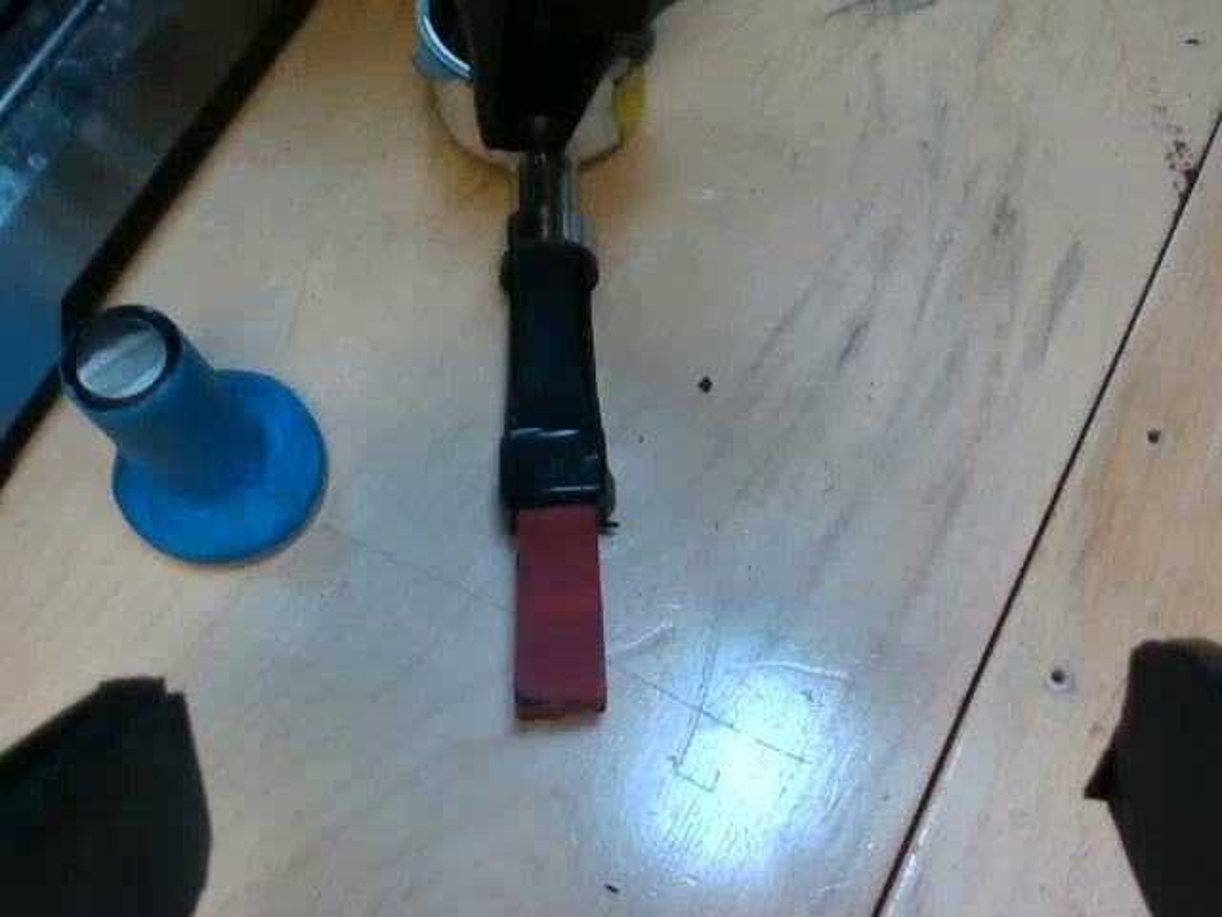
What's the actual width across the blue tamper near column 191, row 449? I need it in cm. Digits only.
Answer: 4.6
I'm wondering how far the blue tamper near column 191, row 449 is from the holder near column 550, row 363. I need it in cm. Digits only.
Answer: 8.5
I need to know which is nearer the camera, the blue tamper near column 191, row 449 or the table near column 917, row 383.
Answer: blue tamper
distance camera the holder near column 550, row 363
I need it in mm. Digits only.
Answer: 284
